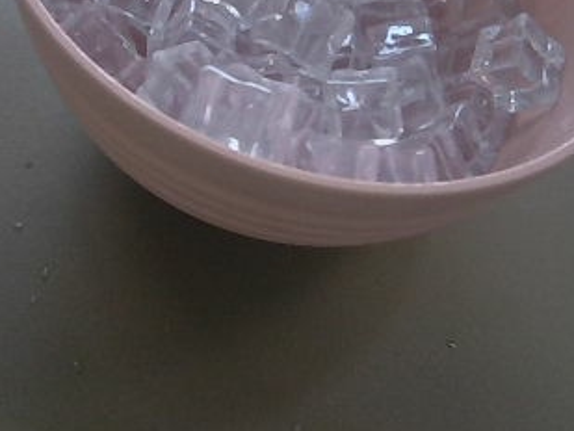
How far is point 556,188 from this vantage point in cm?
34.6

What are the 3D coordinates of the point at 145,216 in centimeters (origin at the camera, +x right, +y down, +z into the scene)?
(-4.9, 0.0, 29.7)

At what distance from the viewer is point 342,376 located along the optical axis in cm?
28.7

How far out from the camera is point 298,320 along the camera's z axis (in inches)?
11.50

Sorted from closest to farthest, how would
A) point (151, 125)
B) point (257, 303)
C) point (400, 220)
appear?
1. point (151, 125)
2. point (400, 220)
3. point (257, 303)

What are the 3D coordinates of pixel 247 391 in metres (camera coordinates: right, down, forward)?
(-0.012, 0.054, 0.276)

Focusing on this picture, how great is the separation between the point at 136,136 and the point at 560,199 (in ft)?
0.630

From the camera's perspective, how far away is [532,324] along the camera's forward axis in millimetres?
313

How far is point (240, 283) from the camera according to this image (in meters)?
0.293

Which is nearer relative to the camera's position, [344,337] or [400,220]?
[400,220]

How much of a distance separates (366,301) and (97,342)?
0.302 feet

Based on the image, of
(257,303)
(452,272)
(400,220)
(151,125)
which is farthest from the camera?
(452,272)

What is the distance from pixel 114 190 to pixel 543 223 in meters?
0.162

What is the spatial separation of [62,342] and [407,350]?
0.371 feet

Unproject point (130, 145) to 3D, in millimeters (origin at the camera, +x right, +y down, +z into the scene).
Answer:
(-41, -18, 227)

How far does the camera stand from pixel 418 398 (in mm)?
289

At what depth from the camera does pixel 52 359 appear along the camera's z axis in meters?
0.266

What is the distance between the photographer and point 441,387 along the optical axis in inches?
11.55

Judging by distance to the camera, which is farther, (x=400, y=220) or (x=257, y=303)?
(x=257, y=303)

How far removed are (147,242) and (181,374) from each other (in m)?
0.046

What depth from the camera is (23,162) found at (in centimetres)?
29.5

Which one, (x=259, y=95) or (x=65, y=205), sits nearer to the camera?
(x=259, y=95)

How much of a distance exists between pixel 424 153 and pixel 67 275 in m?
0.120
